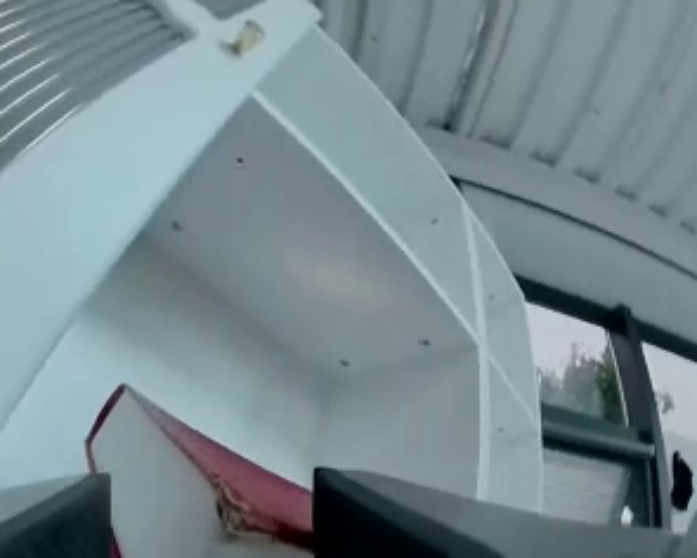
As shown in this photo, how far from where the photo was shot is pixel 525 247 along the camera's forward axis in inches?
72.27

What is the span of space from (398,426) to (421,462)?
64 mm

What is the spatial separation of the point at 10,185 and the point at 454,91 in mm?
1781

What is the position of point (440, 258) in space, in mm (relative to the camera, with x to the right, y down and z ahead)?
(156, -34, 637)

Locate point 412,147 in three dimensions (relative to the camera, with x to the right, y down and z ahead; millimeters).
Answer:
(119, -228, 645)

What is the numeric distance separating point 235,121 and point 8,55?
0.20 m

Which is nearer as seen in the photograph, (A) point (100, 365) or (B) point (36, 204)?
(B) point (36, 204)

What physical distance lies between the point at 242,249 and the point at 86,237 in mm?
300

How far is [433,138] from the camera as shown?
65.87 inches

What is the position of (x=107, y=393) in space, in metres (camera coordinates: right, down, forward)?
(-0.251, 0.127, 0.313)

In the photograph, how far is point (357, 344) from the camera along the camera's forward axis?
514 mm

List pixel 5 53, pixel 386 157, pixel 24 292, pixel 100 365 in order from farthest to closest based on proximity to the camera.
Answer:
1. pixel 386 157
2. pixel 100 365
3. pixel 5 53
4. pixel 24 292

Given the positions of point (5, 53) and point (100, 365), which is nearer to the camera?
point (5, 53)

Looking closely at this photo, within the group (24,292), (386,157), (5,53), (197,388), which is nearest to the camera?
(24,292)

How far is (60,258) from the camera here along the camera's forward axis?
99 mm

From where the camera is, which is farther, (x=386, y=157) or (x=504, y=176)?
(x=504, y=176)

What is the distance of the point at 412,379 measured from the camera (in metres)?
0.51

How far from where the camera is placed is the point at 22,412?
23.5 centimetres

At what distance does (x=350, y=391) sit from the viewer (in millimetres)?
559

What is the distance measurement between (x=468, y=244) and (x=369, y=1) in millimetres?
1250

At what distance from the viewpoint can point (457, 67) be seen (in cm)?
149.0

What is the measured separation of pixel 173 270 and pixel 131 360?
0.448ft

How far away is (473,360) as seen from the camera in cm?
46.6
